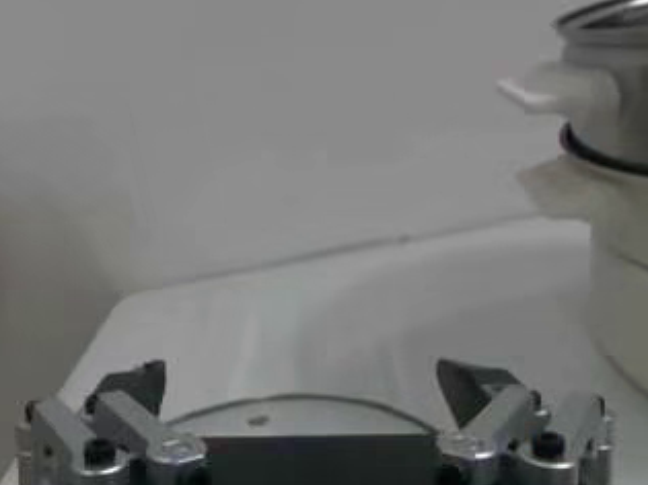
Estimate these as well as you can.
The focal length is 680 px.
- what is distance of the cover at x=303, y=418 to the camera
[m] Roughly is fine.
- Looks like 0.46 m.
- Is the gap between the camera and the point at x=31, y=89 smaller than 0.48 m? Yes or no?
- No
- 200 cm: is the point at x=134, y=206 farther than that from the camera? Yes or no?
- No
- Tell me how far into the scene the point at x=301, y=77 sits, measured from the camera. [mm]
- It's roughly 678 mm from the lens.
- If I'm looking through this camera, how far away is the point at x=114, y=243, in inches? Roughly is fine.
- It's roughly 29 in from the lens.
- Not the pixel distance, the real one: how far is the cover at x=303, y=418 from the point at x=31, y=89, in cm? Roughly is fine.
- About 46 cm.
